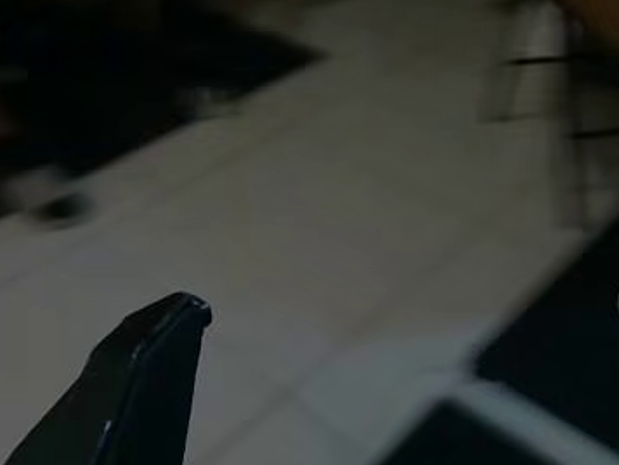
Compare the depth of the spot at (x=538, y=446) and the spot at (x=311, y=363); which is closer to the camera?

The spot at (x=538, y=446), I think.

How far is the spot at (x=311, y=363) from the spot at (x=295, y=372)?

Around 2.8 cm, point to point.

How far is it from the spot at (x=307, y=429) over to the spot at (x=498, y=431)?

Around 27.0 cm.

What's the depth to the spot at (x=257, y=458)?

99.4 cm or so.

